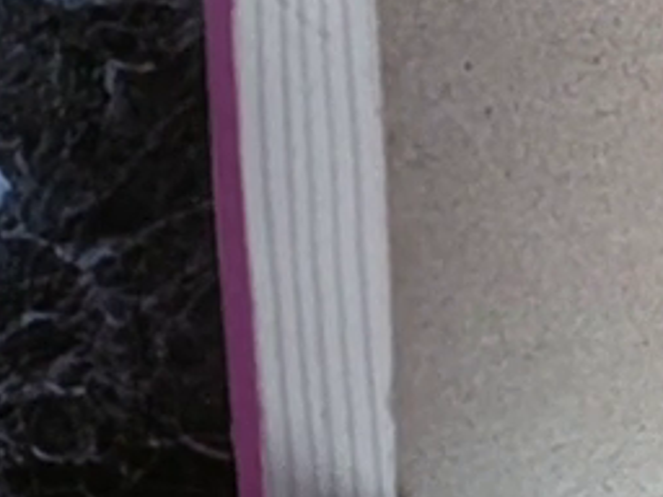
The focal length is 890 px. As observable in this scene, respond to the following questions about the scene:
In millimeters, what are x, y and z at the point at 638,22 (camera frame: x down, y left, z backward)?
(-28, -39, -106)

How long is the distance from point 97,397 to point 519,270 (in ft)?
0.173

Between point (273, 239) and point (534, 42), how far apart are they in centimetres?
4.3

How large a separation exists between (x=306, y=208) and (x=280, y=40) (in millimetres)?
16

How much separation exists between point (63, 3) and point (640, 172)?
0.074 meters

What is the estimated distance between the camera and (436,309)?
0.346 feet

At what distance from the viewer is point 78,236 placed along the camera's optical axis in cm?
9.9

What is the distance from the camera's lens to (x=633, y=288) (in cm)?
11.2

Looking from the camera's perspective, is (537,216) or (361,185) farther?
(537,216)

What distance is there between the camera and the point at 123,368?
103 millimetres

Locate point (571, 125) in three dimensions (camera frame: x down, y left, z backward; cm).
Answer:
(-1.5, -3.0, -10.6)

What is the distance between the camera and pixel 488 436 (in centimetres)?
11.0

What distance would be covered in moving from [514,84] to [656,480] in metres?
0.060

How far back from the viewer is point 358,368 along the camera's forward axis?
86 mm

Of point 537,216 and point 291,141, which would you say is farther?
point 537,216

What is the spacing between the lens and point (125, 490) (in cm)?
10.5

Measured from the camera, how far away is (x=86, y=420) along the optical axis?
10.3 cm

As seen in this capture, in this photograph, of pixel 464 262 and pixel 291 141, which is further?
pixel 464 262

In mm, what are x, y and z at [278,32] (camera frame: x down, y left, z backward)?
(-20, 5, -82)

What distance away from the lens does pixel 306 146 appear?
0.083 m
